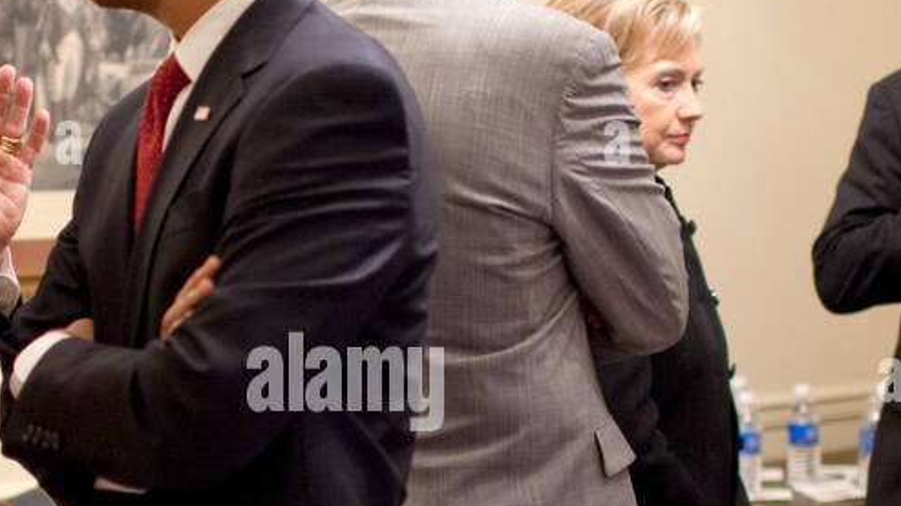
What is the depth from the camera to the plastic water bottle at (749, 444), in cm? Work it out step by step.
Edge pixels: (741, 373), (754, 500)
Real size parallel to the image plane ≈ 32.5 cm
Size in pixels = sqrt((754 - 741)^2 + (500 - 373)^2) = 128 px
Focal length ≈ 2000 px
Depth = focal length * real size / size in pixels = 2000 * 32.5 / 128 = 507.8 cm
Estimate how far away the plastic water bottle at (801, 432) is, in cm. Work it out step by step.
Edge pixels: (804, 384), (804, 493)
Real size parallel to the image plane ≈ 28.4 cm
Size in pixels = 493 - 384 = 109 px
Depth = focal length * real size / size in pixels = 2000 * 28.4 / 109 = 521.1 cm
